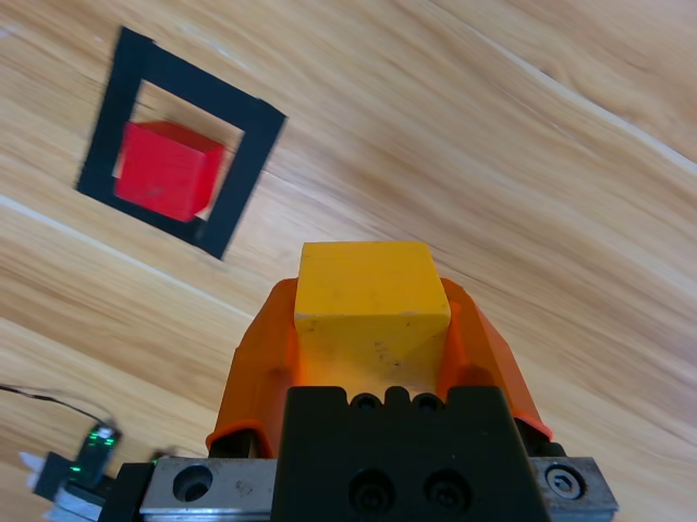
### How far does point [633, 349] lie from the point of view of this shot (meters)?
0.292m, roughly.

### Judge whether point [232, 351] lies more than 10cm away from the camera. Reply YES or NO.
YES

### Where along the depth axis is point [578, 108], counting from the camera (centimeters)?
It's about 23.8cm away.

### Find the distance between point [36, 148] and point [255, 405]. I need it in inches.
Around 10.3in, point to point.

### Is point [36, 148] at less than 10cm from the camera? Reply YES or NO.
NO

